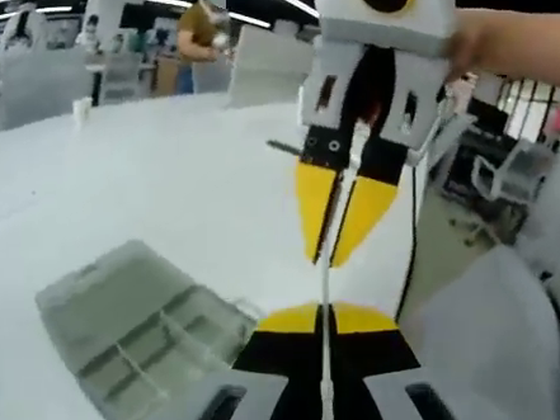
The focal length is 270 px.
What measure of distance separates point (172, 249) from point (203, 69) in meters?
1.345

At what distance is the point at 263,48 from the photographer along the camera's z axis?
111.7 centimetres

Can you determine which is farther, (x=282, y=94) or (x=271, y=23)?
(x=271, y=23)

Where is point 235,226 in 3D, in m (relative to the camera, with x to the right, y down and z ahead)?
(-0.070, 0.026, 0.418)

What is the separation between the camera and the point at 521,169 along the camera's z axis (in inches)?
56.88

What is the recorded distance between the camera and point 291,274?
34.9 centimetres

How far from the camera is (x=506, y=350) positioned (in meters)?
0.146

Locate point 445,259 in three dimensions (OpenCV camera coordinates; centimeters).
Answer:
(118.9, 38.9, 169.1)

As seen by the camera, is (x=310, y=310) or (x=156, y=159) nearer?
(x=310, y=310)

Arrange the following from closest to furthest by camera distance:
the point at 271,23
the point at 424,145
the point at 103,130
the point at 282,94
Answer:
the point at 424,145 → the point at 103,130 → the point at 282,94 → the point at 271,23

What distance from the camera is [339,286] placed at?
34.3cm

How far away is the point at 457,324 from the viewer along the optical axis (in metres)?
0.211

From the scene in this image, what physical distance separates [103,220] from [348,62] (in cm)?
40.4

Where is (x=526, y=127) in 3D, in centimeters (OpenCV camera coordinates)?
(404.0, -131.0, 291.9)

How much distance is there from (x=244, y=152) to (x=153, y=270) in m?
0.455

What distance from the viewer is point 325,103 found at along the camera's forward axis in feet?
0.449

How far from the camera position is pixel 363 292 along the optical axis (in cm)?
33.8

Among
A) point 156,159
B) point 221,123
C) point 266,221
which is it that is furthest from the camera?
point 221,123

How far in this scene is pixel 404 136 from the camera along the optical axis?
0.121 meters

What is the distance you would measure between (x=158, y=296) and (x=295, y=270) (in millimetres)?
181

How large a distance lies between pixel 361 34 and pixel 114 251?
0.331 m

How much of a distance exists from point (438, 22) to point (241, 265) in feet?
1.085
